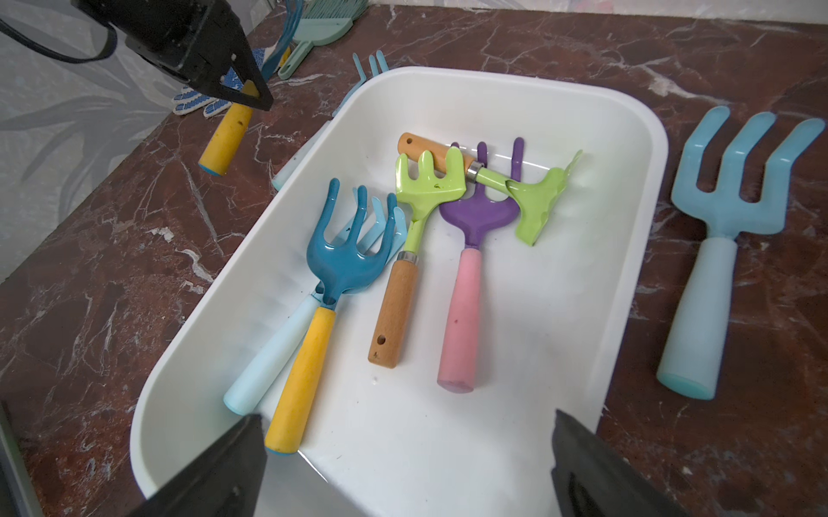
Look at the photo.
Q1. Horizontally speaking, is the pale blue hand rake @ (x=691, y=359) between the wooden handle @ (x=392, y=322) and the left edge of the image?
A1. No.

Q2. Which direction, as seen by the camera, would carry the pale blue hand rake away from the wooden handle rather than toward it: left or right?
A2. Right.

